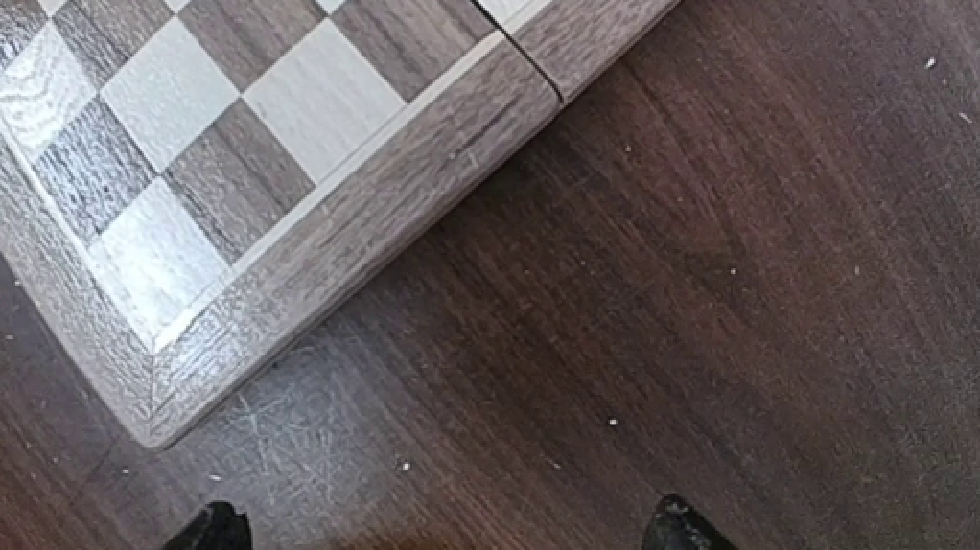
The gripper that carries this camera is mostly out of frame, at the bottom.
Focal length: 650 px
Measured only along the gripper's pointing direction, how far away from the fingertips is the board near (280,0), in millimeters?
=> 101 millimeters
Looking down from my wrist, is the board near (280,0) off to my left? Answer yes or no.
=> yes
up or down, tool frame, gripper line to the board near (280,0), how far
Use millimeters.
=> up 68 millimeters
